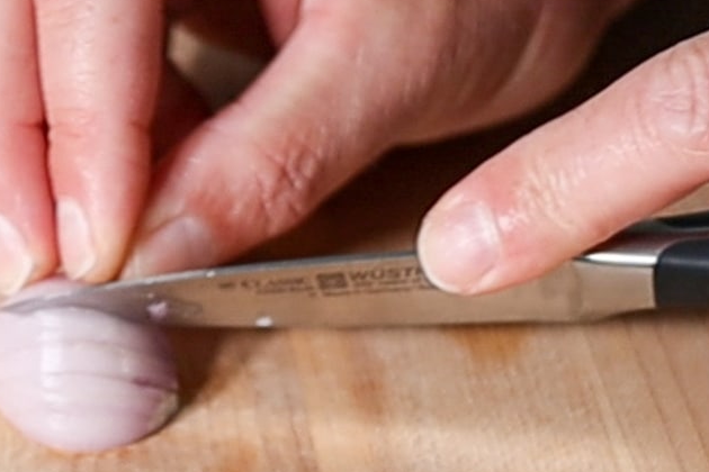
The estimated length of the silver knife blade at (x=365, y=292) is 103 mm.
The silver knife blade at (x=365, y=292) is at a depth of 471 mm.
